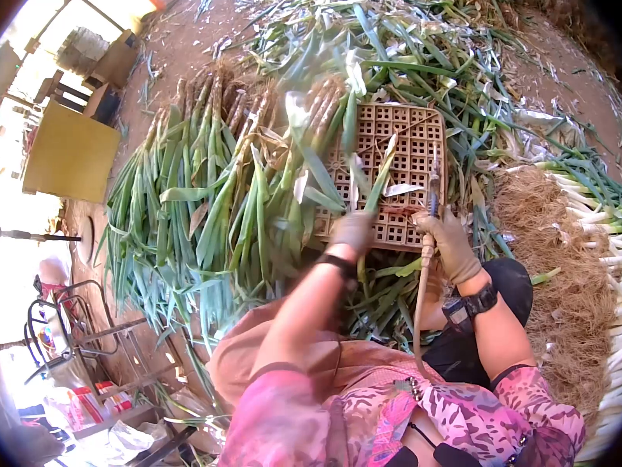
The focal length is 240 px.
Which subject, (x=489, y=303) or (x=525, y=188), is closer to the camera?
(x=489, y=303)

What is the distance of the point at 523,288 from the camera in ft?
0.956

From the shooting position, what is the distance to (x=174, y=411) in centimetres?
94.8

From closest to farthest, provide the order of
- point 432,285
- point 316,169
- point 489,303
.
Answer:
point 489,303 → point 316,169 → point 432,285

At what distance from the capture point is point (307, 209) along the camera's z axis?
61.4 centimetres

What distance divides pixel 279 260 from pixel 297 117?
389 millimetres

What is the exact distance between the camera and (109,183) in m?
1.292

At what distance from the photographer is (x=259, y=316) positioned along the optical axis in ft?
1.717

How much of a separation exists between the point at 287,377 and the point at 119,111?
2568mm

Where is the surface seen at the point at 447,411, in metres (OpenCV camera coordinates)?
(0.150, 0.192, 0.173)

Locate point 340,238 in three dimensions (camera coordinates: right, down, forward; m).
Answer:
(0.057, 0.010, 0.457)

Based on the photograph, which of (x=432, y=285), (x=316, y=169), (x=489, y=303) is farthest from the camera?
(x=432, y=285)

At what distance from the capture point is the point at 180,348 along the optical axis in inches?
40.63

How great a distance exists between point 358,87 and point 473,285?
0.597m

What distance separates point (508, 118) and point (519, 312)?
962mm

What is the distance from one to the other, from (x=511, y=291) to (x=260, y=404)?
0.409 m

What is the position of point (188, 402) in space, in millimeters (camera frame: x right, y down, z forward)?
(-666, 918, 929)

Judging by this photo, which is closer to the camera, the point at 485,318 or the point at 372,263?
the point at 485,318

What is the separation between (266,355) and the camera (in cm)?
31.1

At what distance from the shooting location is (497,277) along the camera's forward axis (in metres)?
0.308

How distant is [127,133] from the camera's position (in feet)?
4.374

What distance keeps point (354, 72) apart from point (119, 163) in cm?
171.0
